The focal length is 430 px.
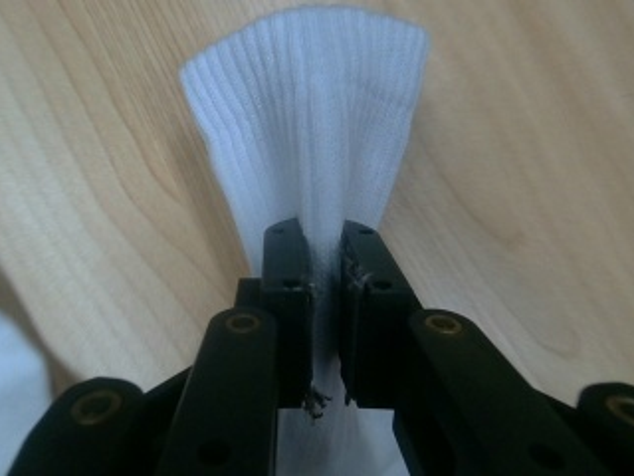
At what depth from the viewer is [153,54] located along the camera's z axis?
135mm

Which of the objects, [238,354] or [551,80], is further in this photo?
[551,80]

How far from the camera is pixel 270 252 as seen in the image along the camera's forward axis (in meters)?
0.089

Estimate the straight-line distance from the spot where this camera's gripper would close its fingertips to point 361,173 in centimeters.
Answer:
2.8

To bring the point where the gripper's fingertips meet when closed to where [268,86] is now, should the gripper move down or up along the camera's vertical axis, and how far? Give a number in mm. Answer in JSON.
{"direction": "up", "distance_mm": 43}

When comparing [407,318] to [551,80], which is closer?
[407,318]

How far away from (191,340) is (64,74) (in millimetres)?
93

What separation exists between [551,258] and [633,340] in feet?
0.135

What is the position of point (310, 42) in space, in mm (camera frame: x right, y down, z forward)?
(-2, -46, 100)

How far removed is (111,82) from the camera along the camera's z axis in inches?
5.18

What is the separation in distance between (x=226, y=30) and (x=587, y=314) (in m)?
0.157

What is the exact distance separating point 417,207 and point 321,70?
6.5 cm

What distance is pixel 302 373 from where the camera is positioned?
0.260 feet

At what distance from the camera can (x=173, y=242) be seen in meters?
0.133

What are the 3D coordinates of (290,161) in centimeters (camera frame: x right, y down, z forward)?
(-0.7, -1.9, 10.7)

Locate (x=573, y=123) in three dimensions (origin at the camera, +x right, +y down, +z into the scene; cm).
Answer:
(9.1, -4.1, 16.3)

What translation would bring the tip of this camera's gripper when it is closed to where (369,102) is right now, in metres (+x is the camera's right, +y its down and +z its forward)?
(0.016, -0.042, 0.002)

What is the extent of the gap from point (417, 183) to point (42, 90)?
0.411 ft

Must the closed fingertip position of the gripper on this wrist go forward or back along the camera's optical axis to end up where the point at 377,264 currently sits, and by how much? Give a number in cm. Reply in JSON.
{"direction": "back", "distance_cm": 2.7}

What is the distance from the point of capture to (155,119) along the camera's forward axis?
0.134 metres

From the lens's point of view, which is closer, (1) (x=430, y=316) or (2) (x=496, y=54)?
(1) (x=430, y=316)

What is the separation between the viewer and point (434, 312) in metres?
0.078

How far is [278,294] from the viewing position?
0.250ft

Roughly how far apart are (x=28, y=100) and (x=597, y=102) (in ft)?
0.641

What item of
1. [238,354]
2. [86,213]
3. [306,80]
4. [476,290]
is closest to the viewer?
[238,354]

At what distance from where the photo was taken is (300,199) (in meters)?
0.107

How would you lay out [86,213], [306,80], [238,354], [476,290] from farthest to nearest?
[476,290] > [86,213] > [306,80] > [238,354]
